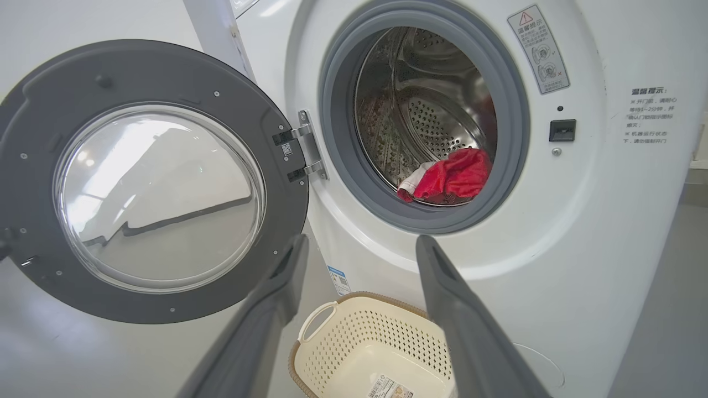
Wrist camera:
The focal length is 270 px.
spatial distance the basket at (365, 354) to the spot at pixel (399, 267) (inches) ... 9.1
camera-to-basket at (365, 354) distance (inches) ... 22.6
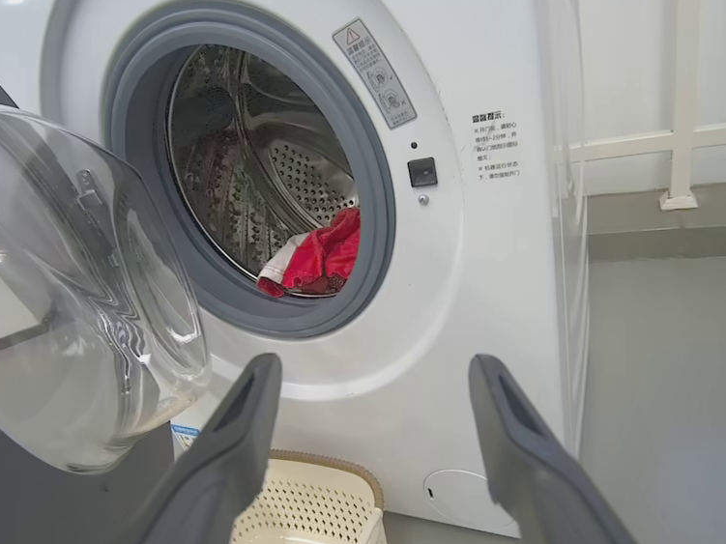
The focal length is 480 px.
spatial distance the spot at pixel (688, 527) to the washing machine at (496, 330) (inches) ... 13.8
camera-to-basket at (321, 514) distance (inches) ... 22.7
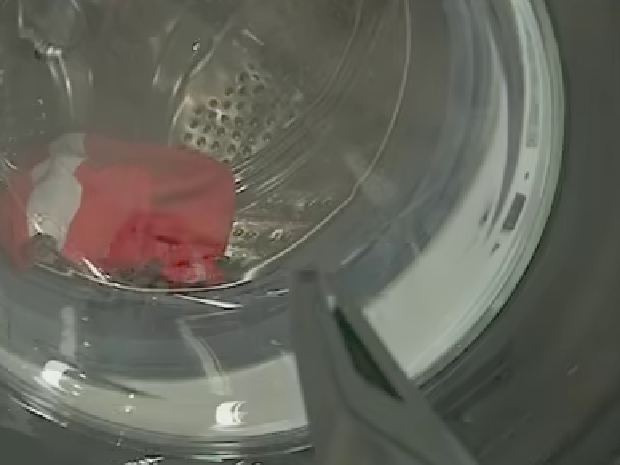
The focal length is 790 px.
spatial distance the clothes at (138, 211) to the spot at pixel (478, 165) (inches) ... 7.4
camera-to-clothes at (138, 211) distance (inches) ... 17.5
